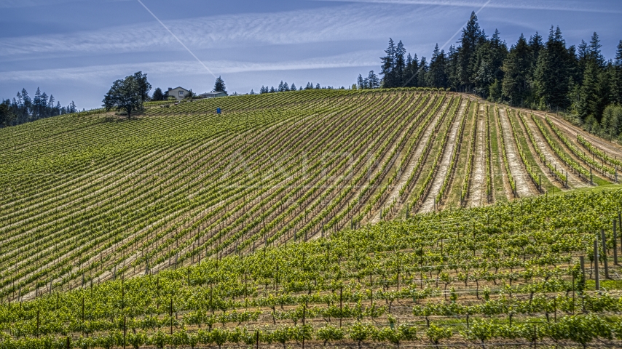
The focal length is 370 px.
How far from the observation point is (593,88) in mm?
57812

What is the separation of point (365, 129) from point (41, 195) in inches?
1829

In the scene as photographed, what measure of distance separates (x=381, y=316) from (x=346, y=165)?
104ft

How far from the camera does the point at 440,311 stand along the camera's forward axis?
15.2 meters

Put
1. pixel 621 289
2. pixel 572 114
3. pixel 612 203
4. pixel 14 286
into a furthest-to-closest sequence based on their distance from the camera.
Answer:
pixel 572 114 → pixel 14 286 → pixel 612 203 → pixel 621 289

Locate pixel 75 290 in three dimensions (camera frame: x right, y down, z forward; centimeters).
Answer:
(-1610, 794, 2558)

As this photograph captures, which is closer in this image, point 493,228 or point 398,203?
point 493,228

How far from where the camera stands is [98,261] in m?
31.5

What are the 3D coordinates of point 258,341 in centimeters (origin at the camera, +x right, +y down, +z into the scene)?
(-214, 687, 1539)

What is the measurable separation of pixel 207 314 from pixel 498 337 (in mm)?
13230

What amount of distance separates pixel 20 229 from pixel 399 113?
59.1m

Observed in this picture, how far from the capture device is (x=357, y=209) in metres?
35.1

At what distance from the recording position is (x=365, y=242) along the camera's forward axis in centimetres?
2539

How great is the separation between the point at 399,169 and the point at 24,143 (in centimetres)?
7690

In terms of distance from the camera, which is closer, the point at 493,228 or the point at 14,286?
the point at 493,228

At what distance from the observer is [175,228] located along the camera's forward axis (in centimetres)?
3544

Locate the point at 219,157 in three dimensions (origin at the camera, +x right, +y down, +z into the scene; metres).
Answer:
(-13.36, -2.50, 54.69)

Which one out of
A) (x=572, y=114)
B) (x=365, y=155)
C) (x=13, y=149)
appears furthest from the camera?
(x=13, y=149)

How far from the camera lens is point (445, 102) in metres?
76.8

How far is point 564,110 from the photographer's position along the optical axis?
2606 inches

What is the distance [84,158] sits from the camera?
198 ft

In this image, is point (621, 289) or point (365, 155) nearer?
point (621, 289)

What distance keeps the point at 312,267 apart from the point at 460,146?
1364 inches
